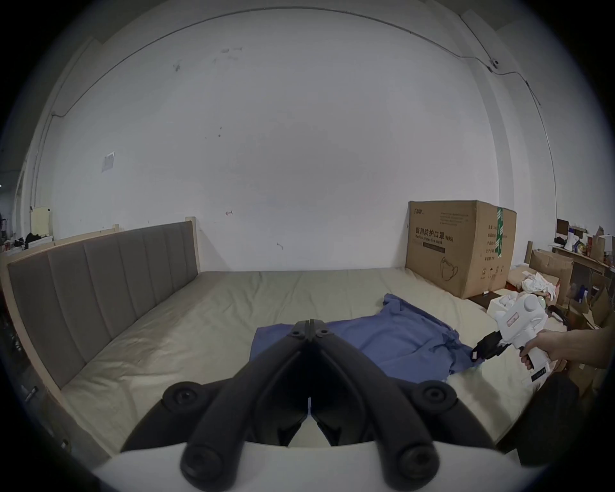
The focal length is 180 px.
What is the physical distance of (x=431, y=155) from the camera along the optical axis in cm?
112.1

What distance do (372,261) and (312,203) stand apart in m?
0.587

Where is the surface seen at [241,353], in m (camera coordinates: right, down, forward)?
(-0.186, 0.300, 0.437)

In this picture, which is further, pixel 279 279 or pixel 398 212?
pixel 398 212

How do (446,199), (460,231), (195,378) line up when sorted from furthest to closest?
(446,199), (460,231), (195,378)

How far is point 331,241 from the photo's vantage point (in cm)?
119.5

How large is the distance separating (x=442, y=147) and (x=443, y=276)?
1.094m

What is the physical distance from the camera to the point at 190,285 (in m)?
0.889

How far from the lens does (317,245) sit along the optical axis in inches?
46.92

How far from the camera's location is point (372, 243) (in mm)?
1224

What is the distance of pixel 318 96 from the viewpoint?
99.3 centimetres

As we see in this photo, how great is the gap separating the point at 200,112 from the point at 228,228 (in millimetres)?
910

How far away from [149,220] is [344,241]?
4.835 ft

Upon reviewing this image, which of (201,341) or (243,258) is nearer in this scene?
(201,341)

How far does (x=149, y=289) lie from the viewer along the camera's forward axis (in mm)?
595

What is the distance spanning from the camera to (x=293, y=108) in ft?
3.284

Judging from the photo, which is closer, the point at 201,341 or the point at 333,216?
the point at 201,341

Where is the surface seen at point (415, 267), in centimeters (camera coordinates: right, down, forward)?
(75.6, 14.7, 113.5)

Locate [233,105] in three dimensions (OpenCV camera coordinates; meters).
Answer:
(-0.520, -0.992, 0.954)

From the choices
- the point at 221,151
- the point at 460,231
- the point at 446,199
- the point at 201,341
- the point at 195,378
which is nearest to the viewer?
the point at 195,378

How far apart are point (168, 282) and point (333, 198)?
1085 mm

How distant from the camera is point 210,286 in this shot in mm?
891

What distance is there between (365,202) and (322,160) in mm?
401
